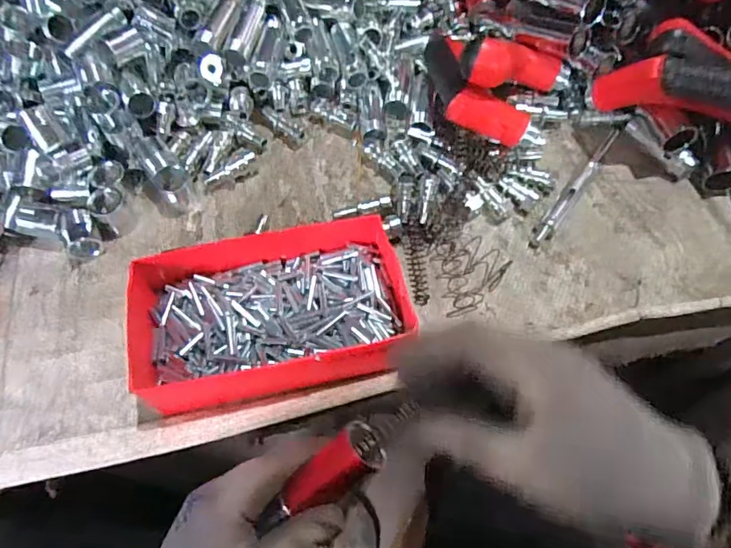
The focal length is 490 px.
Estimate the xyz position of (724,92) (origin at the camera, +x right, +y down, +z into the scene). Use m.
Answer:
(0.293, -0.148, 0.407)

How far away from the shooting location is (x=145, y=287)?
0.356 m

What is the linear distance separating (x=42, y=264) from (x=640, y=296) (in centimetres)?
48.9

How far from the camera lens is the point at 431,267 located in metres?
0.414

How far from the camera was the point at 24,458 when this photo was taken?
1.084ft

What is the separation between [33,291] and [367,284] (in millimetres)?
275

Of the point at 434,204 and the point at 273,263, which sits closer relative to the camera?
the point at 273,263

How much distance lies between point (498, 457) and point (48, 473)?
30.1cm

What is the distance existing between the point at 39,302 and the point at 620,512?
1.383 ft

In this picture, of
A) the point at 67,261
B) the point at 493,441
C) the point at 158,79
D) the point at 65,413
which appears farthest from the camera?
the point at 158,79

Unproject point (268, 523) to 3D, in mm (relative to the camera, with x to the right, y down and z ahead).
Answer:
(-58, 147, 289)

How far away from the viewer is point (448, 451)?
9.43 inches

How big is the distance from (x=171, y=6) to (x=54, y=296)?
296 mm

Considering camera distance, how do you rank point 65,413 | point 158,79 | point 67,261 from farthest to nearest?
point 158,79 > point 67,261 > point 65,413

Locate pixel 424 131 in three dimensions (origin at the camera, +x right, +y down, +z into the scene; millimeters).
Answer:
(56, -137, 472)

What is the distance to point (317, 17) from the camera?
0.498 meters

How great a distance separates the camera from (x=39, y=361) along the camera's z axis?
372 mm

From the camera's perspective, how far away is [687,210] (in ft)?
1.435

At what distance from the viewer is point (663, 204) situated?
0.438 meters

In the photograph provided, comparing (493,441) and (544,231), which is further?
(544,231)

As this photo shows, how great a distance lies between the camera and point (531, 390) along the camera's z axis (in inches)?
9.06

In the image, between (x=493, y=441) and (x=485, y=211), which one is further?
(x=485, y=211)

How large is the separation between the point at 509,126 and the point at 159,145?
1.011 feet
